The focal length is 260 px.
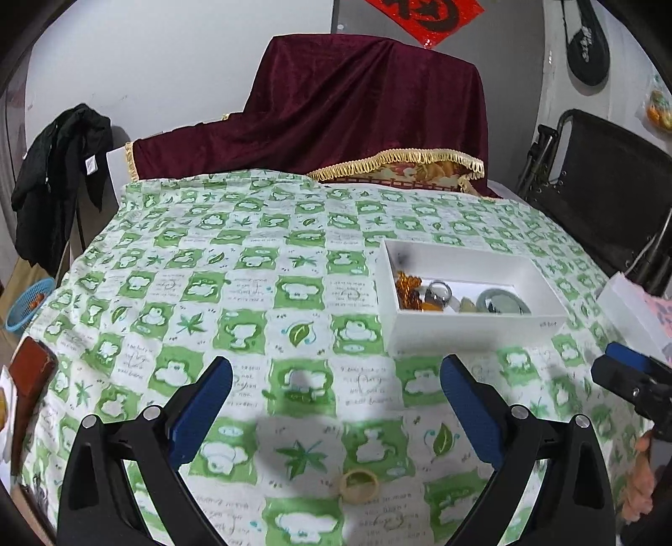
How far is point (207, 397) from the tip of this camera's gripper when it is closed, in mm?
69

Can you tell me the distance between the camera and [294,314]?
0.703ft

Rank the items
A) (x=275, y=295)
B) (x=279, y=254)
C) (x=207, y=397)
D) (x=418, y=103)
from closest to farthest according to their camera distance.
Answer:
(x=207, y=397) → (x=275, y=295) → (x=279, y=254) → (x=418, y=103)

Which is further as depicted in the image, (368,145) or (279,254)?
(368,145)

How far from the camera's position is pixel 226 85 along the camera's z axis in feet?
1.83

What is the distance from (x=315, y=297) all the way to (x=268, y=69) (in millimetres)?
406

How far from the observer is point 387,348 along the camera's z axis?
0.636 feet

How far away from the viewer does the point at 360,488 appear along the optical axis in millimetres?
116

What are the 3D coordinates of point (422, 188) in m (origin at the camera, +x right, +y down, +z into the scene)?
(0.182, -0.207, 0.500)

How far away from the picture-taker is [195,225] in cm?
32.3

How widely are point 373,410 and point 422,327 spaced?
0.221ft

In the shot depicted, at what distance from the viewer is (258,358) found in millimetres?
178

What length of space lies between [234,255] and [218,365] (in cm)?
19.6

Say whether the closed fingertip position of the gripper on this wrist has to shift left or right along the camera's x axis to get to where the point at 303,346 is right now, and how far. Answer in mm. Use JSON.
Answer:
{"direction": "left", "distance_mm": 25}

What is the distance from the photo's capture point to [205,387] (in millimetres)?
82

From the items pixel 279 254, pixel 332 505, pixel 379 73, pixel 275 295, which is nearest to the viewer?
pixel 332 505

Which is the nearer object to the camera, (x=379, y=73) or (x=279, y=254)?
(x=279, y=254)

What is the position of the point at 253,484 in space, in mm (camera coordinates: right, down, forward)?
(-48, 115, 111)

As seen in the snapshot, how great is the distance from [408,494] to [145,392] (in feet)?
0.63

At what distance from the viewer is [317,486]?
0.12 m

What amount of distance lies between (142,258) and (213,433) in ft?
0.82

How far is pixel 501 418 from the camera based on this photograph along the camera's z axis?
6.2 cm

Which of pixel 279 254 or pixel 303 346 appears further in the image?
pixel 279 254

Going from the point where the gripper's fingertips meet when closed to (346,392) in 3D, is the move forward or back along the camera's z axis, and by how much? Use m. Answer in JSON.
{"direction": "forward", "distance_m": 0.035}

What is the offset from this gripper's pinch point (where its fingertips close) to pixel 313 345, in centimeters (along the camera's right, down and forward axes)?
(-1.8, 1.0, 6.2)

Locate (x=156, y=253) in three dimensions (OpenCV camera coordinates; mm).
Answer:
(-230, -42, 269)

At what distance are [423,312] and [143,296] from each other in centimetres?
26.3
